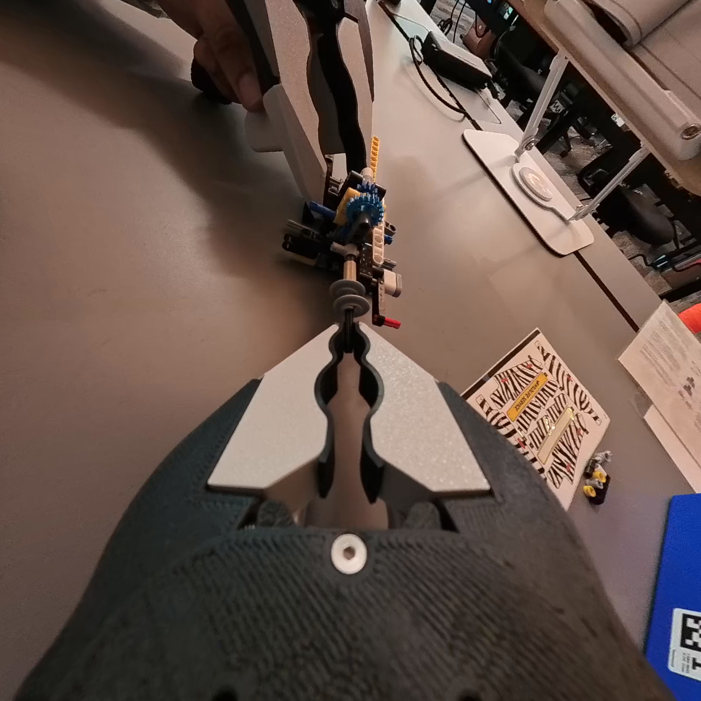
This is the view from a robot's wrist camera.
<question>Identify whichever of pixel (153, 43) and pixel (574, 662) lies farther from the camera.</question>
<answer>Pixel (153, 43).</answer>
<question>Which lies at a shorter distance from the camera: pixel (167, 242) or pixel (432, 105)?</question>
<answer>Pixel (167, 242).</answer>
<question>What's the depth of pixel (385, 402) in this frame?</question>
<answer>0.087 m.</answer>
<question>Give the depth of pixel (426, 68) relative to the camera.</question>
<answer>0.471 m.</answer>
